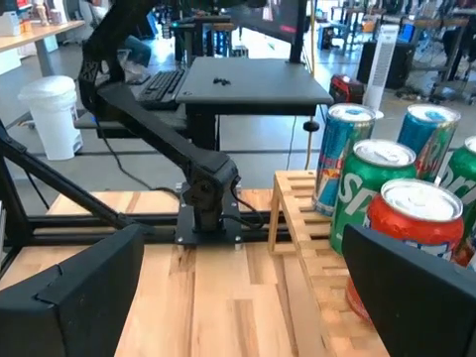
Under the rule 'ignore the blue-tabbed can at (429, 125) unless it is the nearer of it and the orange-red can at (414, 211) to the lens', is the blue-tabbed can at (429, 125) ignored?
yes
Which side of the blue-tabbed can at (429, 125) do I nudge, left or right, so it ends up closer to the middle of the image?
right
In a y-up frame laid over the photo, is the y component of the offset vector from the orange-red can at (414, 211) toward the blue-tabbed can at (429, 125) positive or negative?
positive
Would the blue-tabbed can at (429, 125) sit on the right once the photo is rotated through 180 degrees?
no
